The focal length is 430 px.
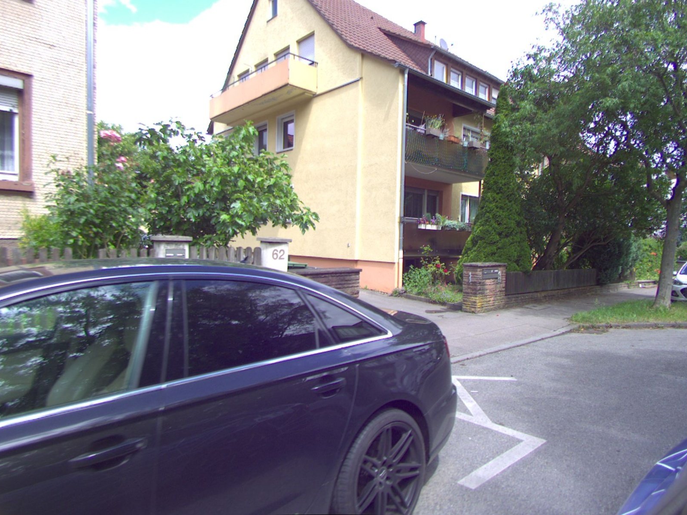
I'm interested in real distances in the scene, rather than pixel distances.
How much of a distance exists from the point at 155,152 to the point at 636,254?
61.6 feet

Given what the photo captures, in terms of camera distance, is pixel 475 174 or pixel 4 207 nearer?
pixel 4 207

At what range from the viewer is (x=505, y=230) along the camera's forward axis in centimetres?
1228

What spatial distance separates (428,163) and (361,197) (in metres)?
2.35

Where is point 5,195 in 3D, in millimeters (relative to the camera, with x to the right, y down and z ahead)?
(-5293, -941, 6479)

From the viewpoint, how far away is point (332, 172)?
1468cm

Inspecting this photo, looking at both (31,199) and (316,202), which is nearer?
(31,199)

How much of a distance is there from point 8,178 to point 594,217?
19.1 metres

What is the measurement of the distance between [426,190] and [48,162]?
41.5 feet

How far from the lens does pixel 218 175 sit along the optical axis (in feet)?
29.9

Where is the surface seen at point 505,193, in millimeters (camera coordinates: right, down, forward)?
(4611, -1758, 12314)

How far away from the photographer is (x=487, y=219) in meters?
12.6

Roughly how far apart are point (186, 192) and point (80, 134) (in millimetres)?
2393

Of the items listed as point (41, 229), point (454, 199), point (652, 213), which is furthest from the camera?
point (454, 199)

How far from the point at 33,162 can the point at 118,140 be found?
1874 mm

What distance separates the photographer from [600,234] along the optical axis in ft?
51.1

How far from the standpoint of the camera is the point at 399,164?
1272 cm

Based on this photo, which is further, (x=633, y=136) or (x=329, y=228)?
(x=329, y=228)

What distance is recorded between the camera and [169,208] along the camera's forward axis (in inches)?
393

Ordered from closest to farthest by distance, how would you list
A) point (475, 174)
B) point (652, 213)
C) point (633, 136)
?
point (633, 136) < point (652, 213) < point (475, 174)

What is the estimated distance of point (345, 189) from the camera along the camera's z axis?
14.2m

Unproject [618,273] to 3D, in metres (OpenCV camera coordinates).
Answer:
(10.40, 0.56, 16.54)

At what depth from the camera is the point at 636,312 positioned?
33.0 ft
